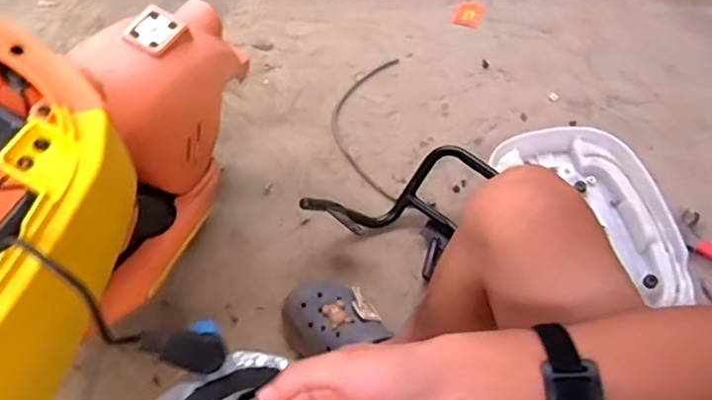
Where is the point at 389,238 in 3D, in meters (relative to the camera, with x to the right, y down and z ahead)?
(0.053, 0.060, 0.945)

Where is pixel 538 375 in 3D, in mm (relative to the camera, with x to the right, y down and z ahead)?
(118, 113, 386)

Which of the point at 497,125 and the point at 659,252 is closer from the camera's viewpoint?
the point at 659,252

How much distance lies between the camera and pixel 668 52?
44.07 inches

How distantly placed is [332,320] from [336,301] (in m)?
0.031

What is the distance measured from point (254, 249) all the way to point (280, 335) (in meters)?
0.144

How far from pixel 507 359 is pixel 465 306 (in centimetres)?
16.9

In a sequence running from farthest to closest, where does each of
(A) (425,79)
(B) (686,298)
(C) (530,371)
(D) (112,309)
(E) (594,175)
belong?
(A) (425,79)
(E) (594,175)
(B) (686,298)
(D) (112,309)
(C) (530,371)

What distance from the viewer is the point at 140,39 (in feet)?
2.141

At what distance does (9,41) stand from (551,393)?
17.70 inches

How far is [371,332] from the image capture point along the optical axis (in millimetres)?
807

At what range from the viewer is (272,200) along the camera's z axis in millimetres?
988

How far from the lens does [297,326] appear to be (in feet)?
2.746

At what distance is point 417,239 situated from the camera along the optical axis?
933 mm

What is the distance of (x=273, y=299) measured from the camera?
906 mm

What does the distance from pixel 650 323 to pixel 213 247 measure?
0.701 m

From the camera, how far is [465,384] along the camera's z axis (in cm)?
38.9

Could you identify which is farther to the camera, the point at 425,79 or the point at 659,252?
the point at 425,79

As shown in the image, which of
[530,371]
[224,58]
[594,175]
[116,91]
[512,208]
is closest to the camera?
[530,371]

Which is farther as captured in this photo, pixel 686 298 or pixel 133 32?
pixel 686 298

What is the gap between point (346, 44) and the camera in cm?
114.0

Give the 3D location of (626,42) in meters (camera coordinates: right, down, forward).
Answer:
(0.540, -0.316, 1.142)

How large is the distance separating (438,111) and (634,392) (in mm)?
717
